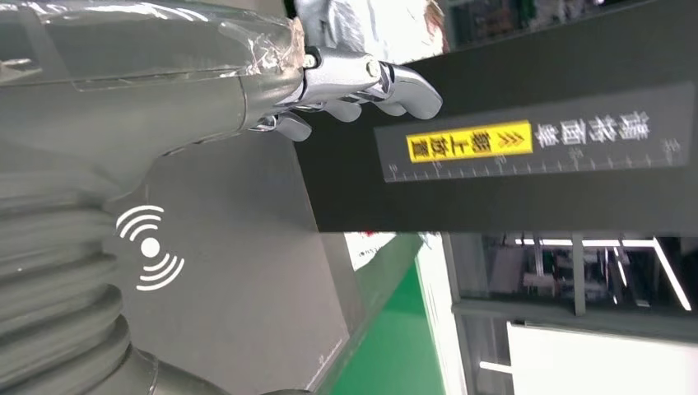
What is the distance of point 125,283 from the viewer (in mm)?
193

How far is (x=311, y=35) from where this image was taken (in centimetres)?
35.3

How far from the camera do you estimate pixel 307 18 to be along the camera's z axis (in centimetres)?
35.2
